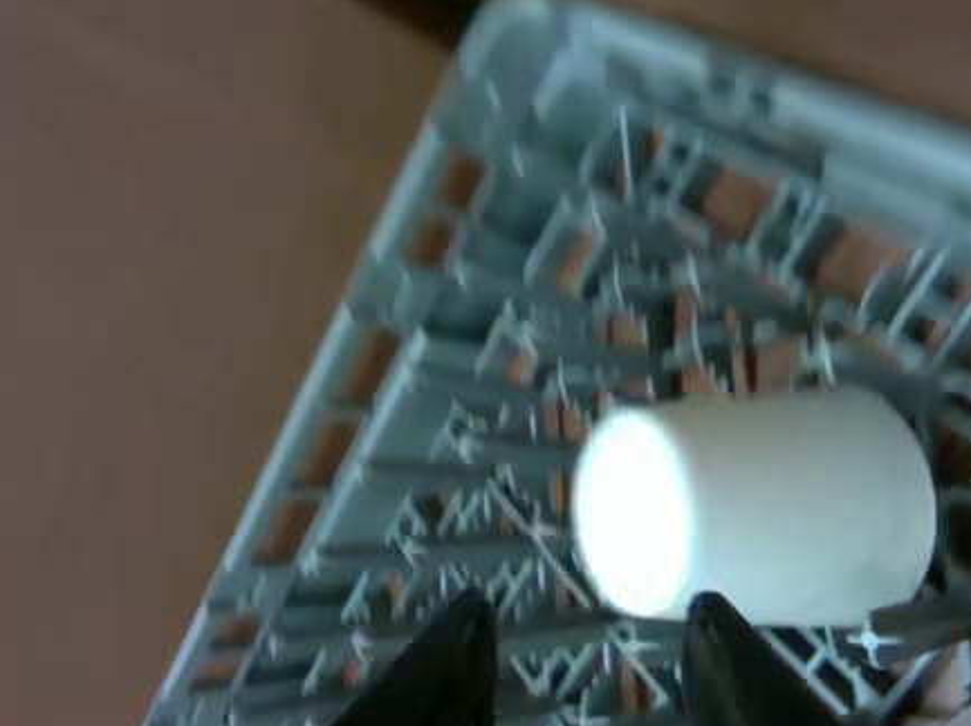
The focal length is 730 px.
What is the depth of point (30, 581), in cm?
39.9
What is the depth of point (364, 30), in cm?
35.5
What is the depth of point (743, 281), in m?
0.25
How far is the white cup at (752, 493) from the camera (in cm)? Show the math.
Real size ≈ 6.1 cm
Opposite edges: (746, 394), (761, 622)
Size in pixels = √((761 − 746)² + (622 − 394)²) = 228 px
Distance from the camera = focal length × real size ÷ size in pixels = 730 × 6.1 ÷ 228 = 19.5 cm
